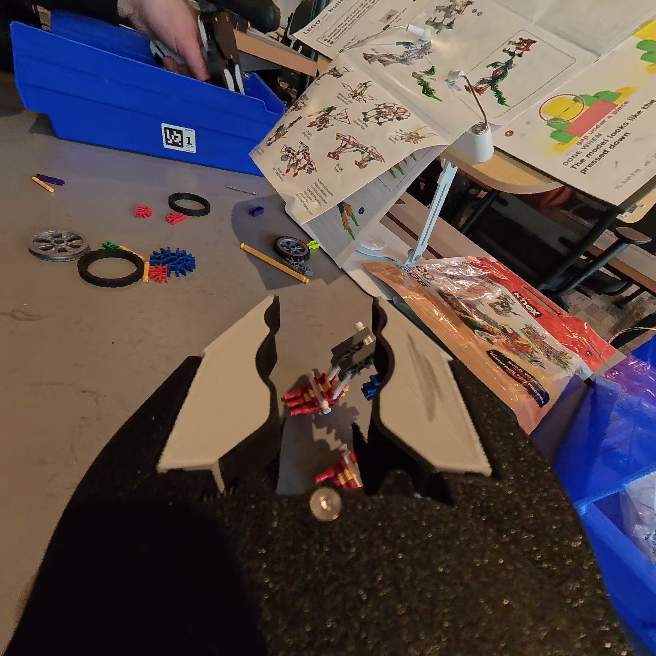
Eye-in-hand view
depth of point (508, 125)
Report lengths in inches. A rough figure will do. That's 9 in.
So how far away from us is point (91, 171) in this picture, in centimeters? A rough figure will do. Roughly 32 cm from the viewpoint.
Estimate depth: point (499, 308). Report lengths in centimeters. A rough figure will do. 39 cm, roughly.
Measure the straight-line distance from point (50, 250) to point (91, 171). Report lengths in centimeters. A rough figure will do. I get 17 cm.
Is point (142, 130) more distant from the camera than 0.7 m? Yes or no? No
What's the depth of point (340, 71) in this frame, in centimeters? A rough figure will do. I'd estimate 28 cm.
